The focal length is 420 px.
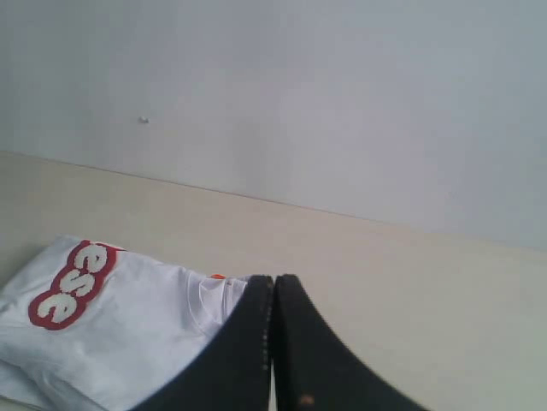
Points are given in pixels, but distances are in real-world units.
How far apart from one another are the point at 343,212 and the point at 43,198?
1.698ft

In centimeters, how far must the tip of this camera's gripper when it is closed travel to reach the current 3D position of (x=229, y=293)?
43.7

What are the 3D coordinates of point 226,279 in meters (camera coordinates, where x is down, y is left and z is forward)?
(0.116, 0.060, 0.547)

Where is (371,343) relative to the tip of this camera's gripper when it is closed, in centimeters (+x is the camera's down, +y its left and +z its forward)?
(14.7, -11.6, 37.4)

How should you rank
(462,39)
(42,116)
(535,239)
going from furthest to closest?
(42,116) > (535,239) > (462,39)

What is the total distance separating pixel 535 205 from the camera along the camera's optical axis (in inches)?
23.60

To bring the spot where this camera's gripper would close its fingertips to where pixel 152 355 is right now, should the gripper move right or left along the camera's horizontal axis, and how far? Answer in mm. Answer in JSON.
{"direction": "left", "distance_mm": 130}

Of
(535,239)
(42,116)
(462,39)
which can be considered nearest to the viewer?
(462,39)

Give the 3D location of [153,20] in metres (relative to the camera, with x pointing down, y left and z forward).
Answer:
(-0.238, 0.168, 0.600)

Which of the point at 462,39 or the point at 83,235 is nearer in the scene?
the point at 462,39

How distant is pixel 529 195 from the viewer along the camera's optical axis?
1.946 ft

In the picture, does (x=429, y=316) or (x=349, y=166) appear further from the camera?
(x=349, y=166)

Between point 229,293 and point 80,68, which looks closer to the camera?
point 229,293

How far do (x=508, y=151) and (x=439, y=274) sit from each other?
0.189 m

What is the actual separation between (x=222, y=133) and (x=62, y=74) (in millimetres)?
285

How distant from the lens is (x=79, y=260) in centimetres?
58.1

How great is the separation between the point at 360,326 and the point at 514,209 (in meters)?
0.295

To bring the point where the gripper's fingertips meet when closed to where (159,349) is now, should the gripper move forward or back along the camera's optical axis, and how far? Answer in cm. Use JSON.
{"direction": "forward", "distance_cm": 35.1}

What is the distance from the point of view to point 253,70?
59.9cm

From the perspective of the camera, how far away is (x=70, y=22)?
0.642 m

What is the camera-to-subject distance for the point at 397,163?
621mm

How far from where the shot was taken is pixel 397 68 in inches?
21.30

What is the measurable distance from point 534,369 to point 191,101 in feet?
1.864

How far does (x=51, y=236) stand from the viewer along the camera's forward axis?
0.650 metres

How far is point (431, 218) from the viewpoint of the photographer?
0.662 m

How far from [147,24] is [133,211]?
0.969ft

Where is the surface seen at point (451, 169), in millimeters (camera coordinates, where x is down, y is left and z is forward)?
(-29, -256, 604)
